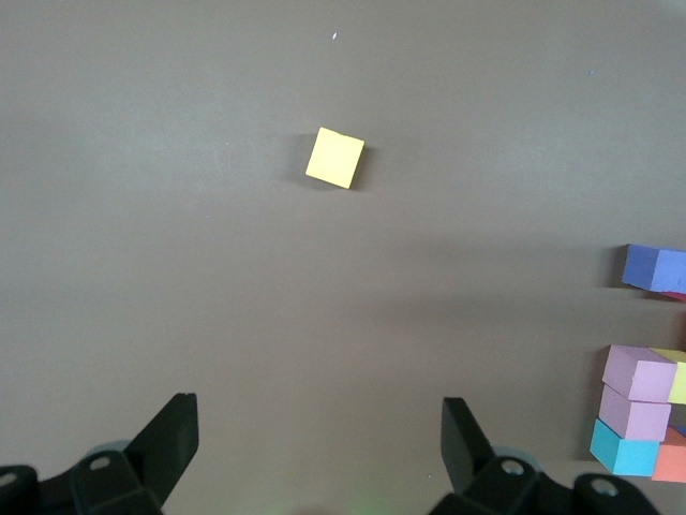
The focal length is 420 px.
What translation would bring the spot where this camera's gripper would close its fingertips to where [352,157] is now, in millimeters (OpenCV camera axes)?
(18, -196, 367)

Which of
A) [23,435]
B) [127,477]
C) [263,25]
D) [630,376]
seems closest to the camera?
[127,477]

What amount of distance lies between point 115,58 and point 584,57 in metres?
0.645

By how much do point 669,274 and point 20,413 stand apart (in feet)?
3.211

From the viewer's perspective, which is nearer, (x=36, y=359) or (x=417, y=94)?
(x=417, y=94)

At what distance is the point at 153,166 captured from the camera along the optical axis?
0.584 m

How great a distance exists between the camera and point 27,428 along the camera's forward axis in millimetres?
647

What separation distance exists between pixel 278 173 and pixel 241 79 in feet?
0.440

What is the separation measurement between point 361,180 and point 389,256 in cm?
11.8

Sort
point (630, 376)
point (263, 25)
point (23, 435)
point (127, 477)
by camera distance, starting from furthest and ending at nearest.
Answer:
point (23, 435) > point (630, 376) > point (263, 25) > point (127, 477)

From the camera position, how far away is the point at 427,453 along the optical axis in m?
0.671

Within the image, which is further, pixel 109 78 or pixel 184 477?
pixel 184 477

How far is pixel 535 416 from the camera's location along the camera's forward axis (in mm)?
665

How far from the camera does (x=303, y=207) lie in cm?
59.9

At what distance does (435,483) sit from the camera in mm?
680

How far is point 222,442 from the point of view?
0.658 m

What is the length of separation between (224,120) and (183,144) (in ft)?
0.218

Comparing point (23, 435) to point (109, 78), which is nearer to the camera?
point (109, 78)

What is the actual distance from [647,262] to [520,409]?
289mm

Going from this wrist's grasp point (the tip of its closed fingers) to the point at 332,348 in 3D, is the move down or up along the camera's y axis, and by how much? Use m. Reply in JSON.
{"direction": "down", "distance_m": 0.069}

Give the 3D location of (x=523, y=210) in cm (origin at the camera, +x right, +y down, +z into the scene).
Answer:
(26.0, -7.5, 60.7)

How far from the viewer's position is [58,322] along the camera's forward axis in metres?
0.619

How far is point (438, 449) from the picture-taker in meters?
0.670

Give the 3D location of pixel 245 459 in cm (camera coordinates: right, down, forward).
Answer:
(-16.2, 31.8, 66.5)

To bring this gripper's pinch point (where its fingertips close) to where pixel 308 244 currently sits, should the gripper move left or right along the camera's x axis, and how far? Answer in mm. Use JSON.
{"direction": "left", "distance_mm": 45}

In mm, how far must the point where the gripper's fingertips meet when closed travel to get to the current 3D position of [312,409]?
519

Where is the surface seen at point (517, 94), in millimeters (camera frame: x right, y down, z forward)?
(240, -234, 579)
